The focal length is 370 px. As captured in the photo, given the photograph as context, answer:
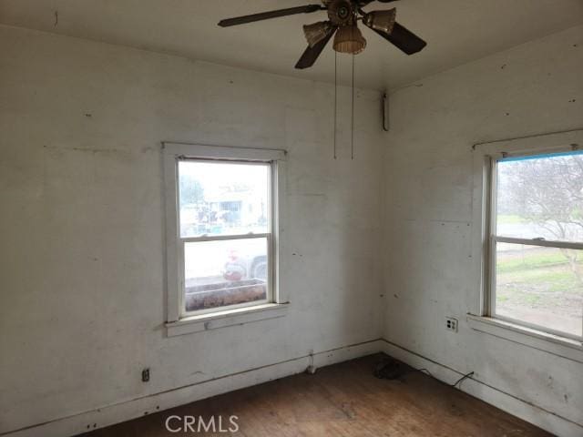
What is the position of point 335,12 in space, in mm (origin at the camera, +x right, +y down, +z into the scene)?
(208, -971, 1747)

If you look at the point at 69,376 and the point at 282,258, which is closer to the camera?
the point at 69,376

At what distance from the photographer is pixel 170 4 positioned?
6.89ft

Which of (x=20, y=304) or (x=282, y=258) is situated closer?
(x=20, y=304)

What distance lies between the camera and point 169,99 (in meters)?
2.84

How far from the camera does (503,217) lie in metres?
2.91

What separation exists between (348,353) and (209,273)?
1.68m

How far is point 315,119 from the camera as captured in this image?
3496 mm

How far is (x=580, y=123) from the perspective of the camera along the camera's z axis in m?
2.38

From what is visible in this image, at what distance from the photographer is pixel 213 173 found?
3066 millimetres

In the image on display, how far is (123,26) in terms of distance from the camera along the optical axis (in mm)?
2375

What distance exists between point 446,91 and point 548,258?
5.18 ft

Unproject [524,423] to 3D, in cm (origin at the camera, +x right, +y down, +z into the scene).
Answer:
(167, 148, 267)

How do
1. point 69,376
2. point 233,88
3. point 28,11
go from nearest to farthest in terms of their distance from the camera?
point 28,11 → point 69,376 → point 233,88

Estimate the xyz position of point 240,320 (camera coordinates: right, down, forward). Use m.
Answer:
(-0.44, 0.86, 3.14)

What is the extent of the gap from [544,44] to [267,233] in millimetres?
2490

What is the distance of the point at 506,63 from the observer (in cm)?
278

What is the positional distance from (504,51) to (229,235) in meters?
2.56

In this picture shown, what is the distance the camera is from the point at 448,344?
3270 mm

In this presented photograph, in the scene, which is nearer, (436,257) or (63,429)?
(63,429)

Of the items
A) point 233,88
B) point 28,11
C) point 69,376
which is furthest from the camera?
point 233,88

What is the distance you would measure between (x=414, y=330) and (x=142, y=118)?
10.1 ft

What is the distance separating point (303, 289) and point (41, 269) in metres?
2.07
